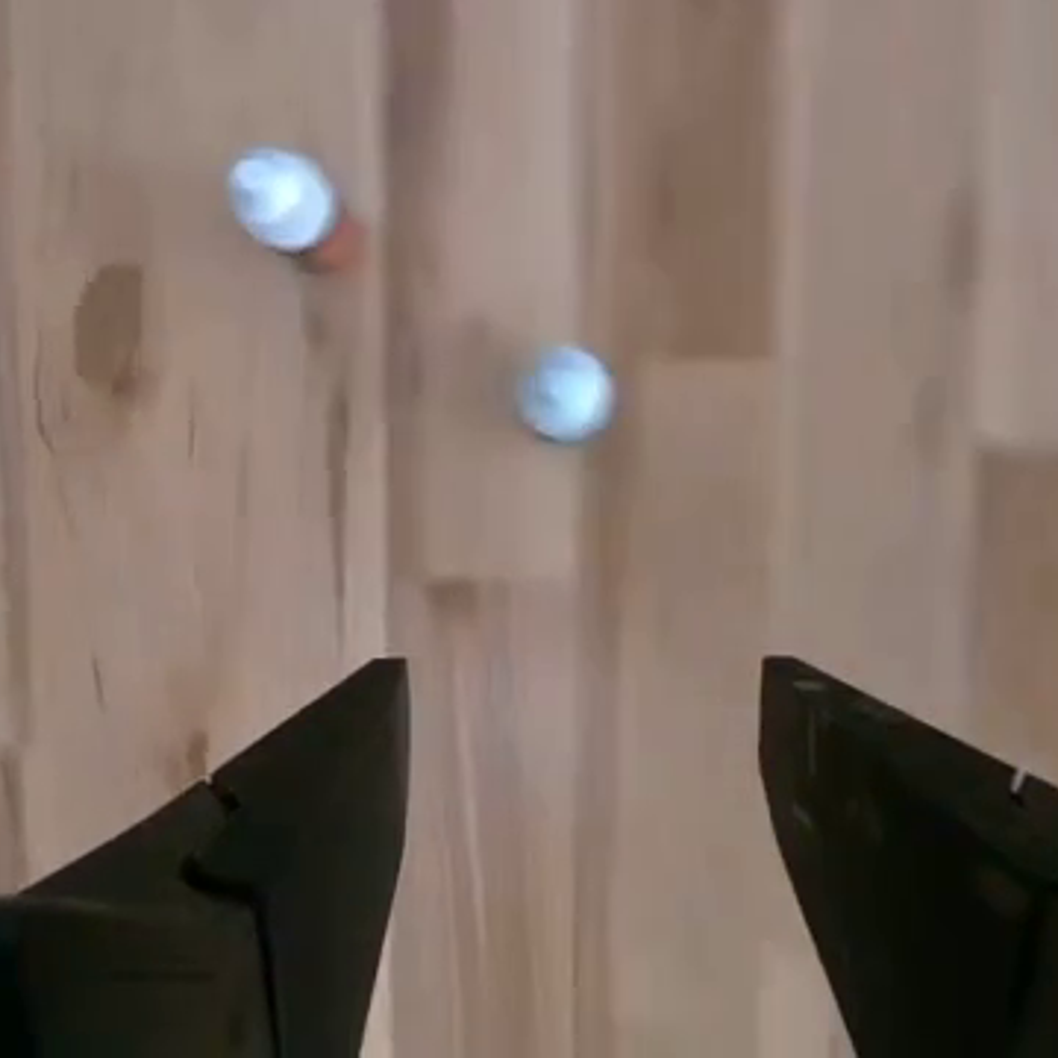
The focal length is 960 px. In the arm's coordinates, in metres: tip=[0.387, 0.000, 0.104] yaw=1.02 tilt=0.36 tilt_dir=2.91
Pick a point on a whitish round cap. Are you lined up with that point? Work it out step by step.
Whitish round cap: pixel (283, 192)
Spot straight below the gripper: (608, 604)
Error right in the image ≈ -0.060 m
Error up in the image ≈ 0.079 m
Image right, in the arm's axes = (cos(yaw), sin(yaw)) = (cos(1.02), sin(1.02)) = (0.523, 0.852)
Image up, in the arm's axes = (-sin(yaw), cos(yaw)) = (-0.852, 0.523)
Move = error right × image right + error up × image up = -0.060 × (0.523, 0.852) + 0.079 × (-0.852, 0.523) = (-0.099, -0.010) m
New position = tip + move = (0.387, 0.000) + (-0.099, -0.010) = (0.288, -0.010) m
Length of the move = √((-0.099)² + (-0.010)²) = 0.100 m
Lined up (within 0.02 m)? 0.100 ≥ 0.02, so no
